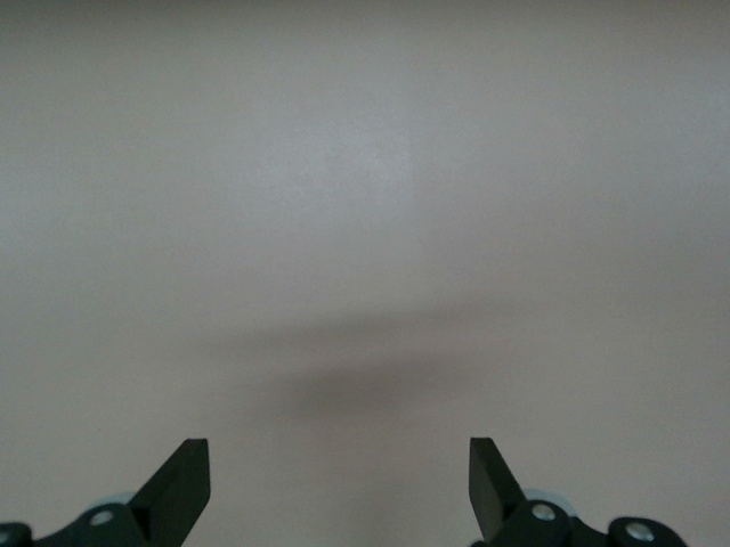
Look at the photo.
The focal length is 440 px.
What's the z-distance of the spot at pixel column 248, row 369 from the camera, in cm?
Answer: Roughly 58.8cm from the viewpoint.
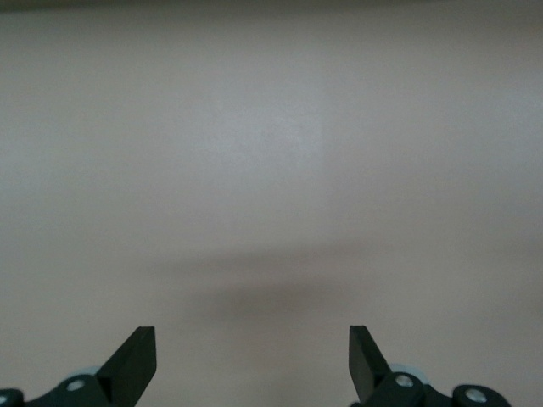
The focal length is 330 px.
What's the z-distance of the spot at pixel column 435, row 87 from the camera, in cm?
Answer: Roughly 59.1cm from the viewpoint.
